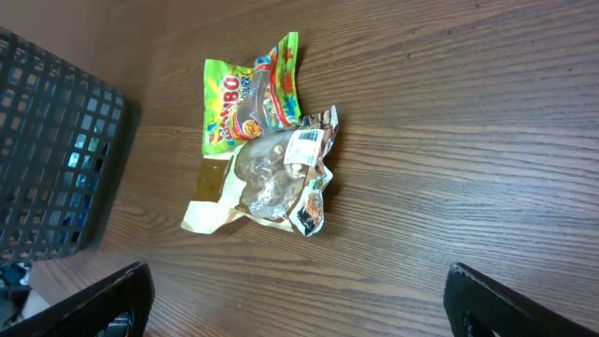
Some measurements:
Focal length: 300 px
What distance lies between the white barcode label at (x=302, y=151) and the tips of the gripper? Around 260 millimetres.
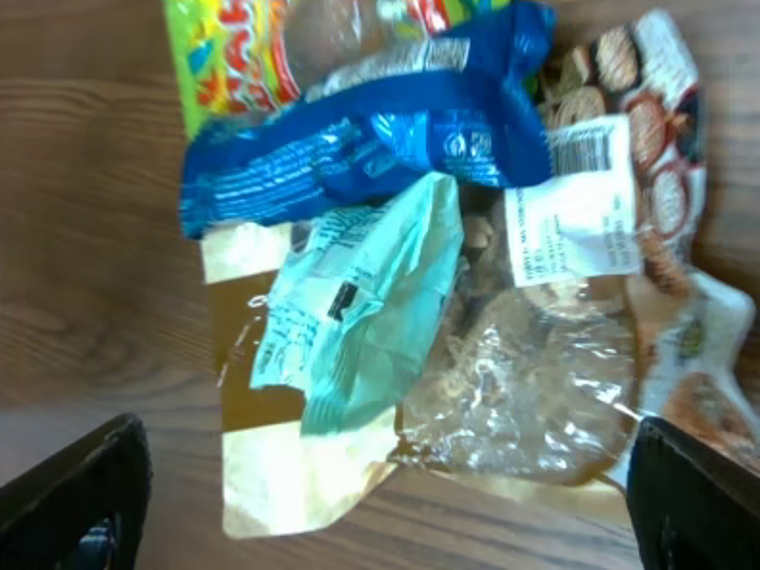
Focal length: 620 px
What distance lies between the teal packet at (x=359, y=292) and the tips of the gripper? Around 79 millimetres.
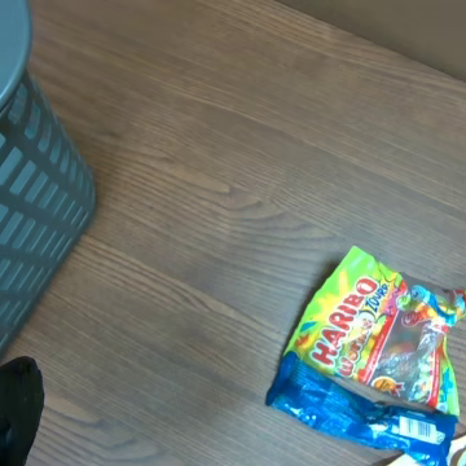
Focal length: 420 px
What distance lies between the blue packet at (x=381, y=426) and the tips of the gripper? Around 362 millimetres.
